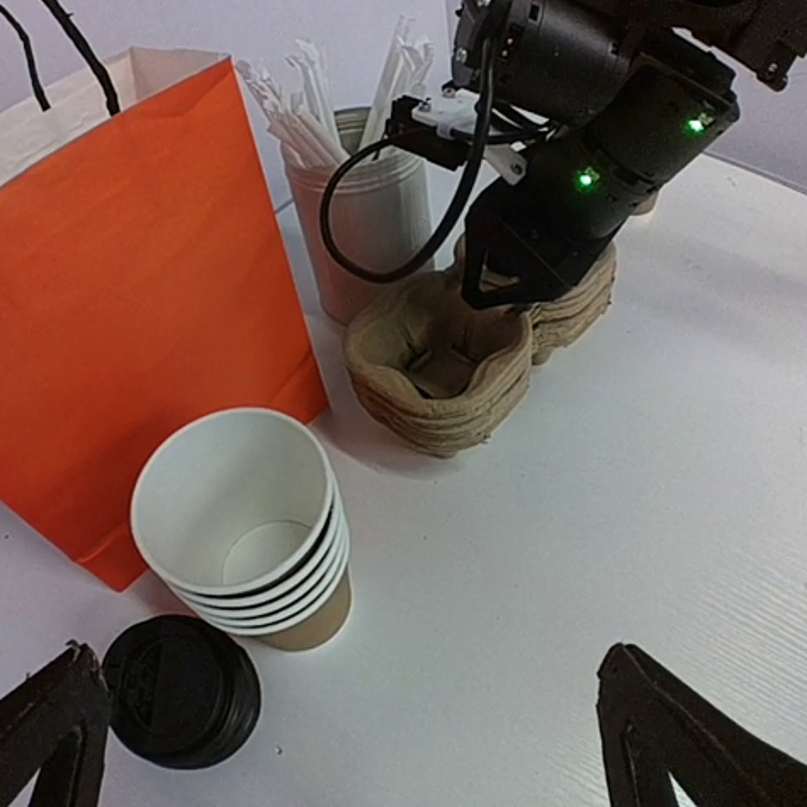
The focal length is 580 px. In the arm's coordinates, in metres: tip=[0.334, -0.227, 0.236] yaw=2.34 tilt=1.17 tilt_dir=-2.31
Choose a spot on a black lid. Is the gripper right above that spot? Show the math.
Black lid: at (182, 683)
Spot straight below the gripper: (422, 767)
Gap right in the picture ≈ -0.127 m
Gap up in the picture ≈ 0.042 m
Picture right, in the arm's axes = (cos(yaw), sin(yaw)) = (cos(2.34), sin(2.34)) = (-0.696, 0.718)
Picture up, in the arm's axes = (-sin(yaw), cos(yaw)) = (-0.718, -0.696)
Move = gap right * picture right + gap up * picture up = -0.127 * (-0.696, 0.718) + 0.042 * (-0.718, -0.696) = (0.058, -0.120) m
New position = tip + move = (0.334, -0.227) + (0.058, -0.120) = (0.392, -0.347) m
Length of the move = sqrt(0.058^2 + (-0.120)^2) = 0.133 m
Lined up (within 0.02 m)? 0.133 >= 0.02, so no
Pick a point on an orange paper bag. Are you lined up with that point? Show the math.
Orange paper bag: at (107, 301)
Spot straight below the gripper: (422, 767)
Gap right in the picture ≈ -0.124 m
Gap up in the picture ≈ 0.176 m
Picture right, in the arm's axes = (cos(yaw), sin(yaw)) = (cos(2.34), sin(2.34)) = (-0.696, 0.718)
Picture up, in the arm's axes = (-sin(yaw), cos(yaw)) = (-0.718, -0.696)
Move = gap right * picture right + gap up * picture up = -0.124 * (-0.696, 0.718) + 0.176 * (-0.718, -0.696) = (-0.040, -0.212) m
New position = tip + move = (0.334, -0.227) + (-0.040, -0.212) = (0.294, -0.439) m
Length of the move = sqrt((-0.040)^2 + (-0.212)^2) = 0.216 m
Lined up (within 0.02 m)? 0.216 >= 0.02, so no
